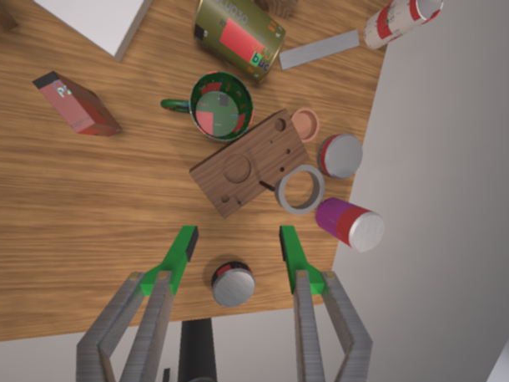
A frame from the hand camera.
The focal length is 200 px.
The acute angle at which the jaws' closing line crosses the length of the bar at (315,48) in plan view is 20 deg.
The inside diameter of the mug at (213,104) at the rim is 8.2 cm.
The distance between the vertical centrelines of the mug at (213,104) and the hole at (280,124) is 9.1 cm.
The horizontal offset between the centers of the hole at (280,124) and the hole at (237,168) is 9.5 cm.
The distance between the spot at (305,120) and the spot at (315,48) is 11.5 cm.
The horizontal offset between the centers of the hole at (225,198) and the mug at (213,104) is 12.8 cm.
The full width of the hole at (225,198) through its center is 1.3 cm.
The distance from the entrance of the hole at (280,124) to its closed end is 1.4 cm.
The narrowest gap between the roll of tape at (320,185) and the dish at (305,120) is 3.9 cm.
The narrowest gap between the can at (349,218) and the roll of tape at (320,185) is 1.7 cm.
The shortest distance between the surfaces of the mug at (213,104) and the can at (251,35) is 2.5 cm.
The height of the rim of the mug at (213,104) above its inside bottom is 6.3 cm.
